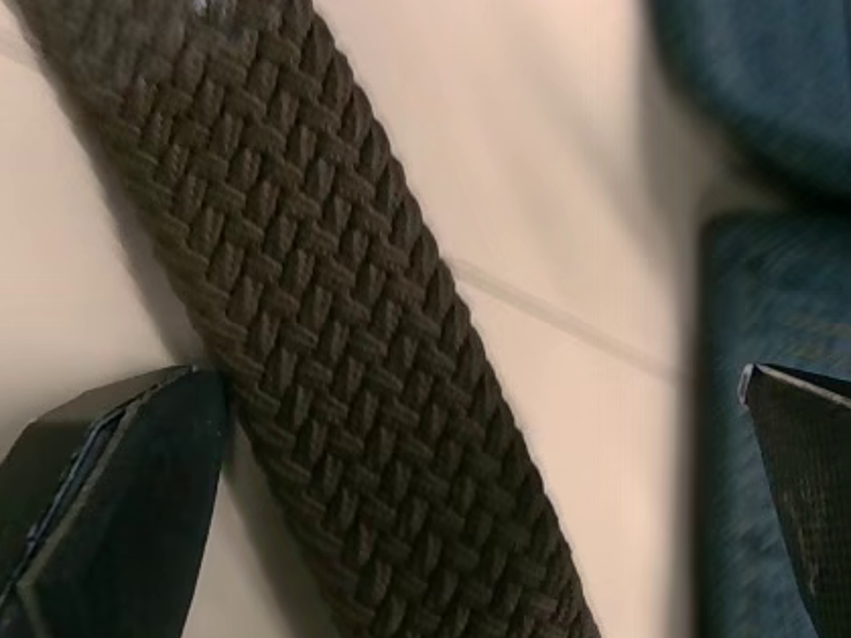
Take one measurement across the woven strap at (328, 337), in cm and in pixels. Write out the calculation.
Physical span ≈ 3.0 cm
Edge pixels: (233, 387), (449, 276)
Apparent span = √((449 − 233)² + (387 − 276)²) = 243 px
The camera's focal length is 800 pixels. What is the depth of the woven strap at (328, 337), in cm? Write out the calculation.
Distance = focal length × physical span / apparent span = 800 × 3.0 / 243 = 9.9 cm
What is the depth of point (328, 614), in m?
0.104
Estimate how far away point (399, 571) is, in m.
0.100
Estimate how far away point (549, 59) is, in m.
0.127
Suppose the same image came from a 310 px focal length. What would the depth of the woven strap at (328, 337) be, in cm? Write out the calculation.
Distance = focal length × physical span / apparent span = 310 × 3.0 / 243 = 3.8 cm
